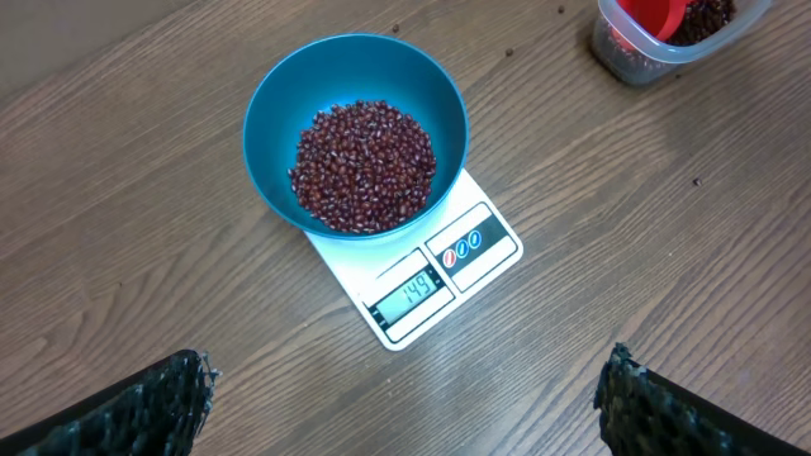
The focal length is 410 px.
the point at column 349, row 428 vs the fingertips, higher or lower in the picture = lower
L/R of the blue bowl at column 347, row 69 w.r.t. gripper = left
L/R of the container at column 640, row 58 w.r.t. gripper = right
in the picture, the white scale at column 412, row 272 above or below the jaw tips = above
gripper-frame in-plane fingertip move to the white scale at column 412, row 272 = right: 0.5 centimeters, then down: 12.0 centimeters
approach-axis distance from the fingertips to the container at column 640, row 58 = 34.2 centimeters
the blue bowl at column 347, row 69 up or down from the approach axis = up
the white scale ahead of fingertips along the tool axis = 23.5 centimeters
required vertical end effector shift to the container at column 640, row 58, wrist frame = up: 4.8 centimeters
